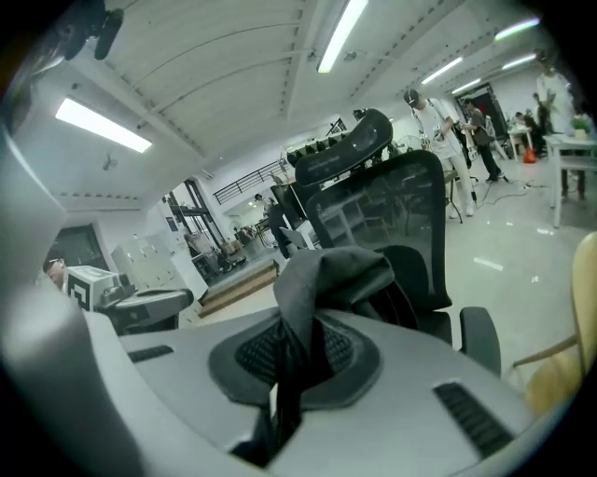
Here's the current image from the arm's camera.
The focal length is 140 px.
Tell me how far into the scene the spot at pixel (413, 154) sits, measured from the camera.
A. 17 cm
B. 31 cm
B. 31 cm

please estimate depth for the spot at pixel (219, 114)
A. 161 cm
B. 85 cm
A. 161 cm

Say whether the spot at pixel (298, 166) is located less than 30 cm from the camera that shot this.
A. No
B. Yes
A. No

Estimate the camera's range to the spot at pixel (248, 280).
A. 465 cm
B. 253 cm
B. 253 cm

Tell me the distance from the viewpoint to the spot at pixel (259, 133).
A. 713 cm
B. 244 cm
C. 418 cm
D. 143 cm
B. 244 cm

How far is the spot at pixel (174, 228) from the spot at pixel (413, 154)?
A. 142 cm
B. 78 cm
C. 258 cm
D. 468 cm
D. 468 cm

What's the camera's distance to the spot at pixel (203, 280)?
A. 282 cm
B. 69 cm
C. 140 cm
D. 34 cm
A. 282 cm

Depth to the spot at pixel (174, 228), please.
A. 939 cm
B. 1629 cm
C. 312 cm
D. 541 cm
C. 312 cm

